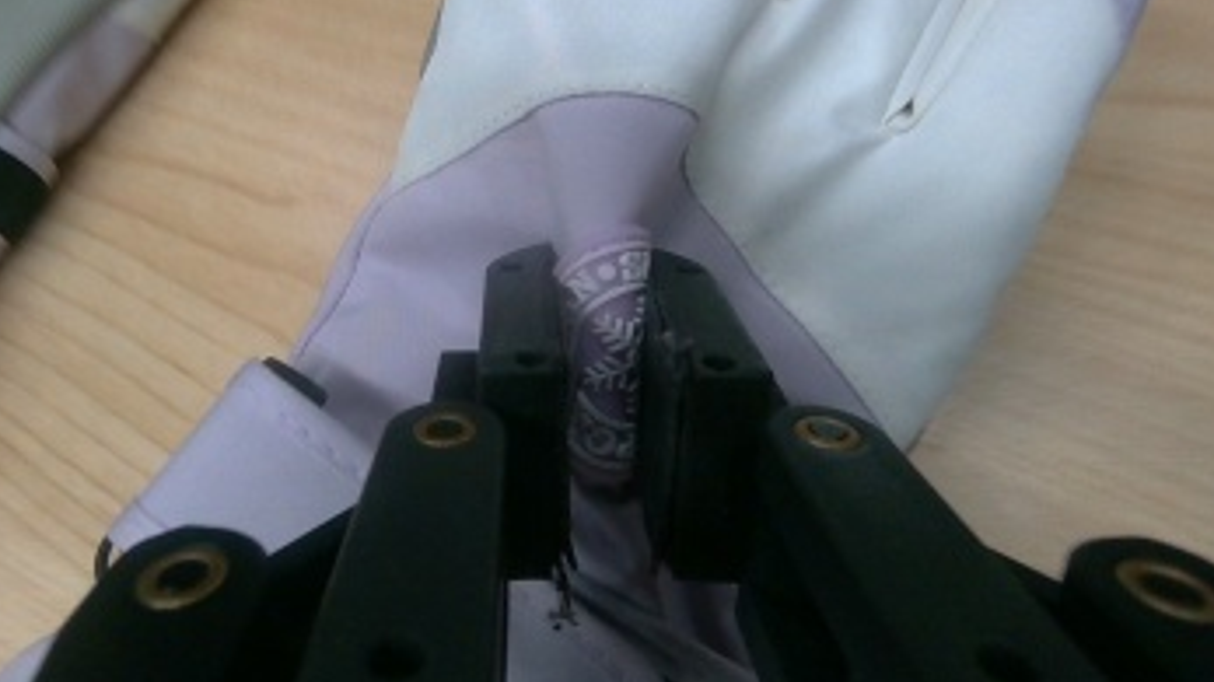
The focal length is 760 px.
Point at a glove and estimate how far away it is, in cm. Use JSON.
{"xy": [778, 57], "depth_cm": 10.9}
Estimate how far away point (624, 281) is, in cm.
9.6
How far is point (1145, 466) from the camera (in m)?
0.121
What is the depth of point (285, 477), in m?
0.102
